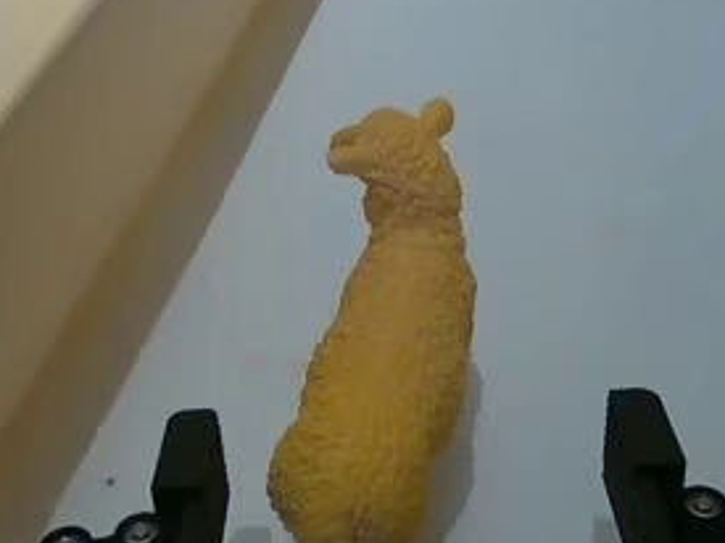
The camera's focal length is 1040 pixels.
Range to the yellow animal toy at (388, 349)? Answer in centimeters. Roughly 17.5 cm.
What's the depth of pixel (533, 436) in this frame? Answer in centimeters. It's roughly 22.8 cm from the lens.
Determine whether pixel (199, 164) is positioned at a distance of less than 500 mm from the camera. Yes
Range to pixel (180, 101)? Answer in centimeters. Approximately 25.7 cm.
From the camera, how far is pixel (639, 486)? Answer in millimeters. Somewhere near 161 mm.
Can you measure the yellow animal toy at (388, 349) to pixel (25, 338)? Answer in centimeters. approx 7.9 cm
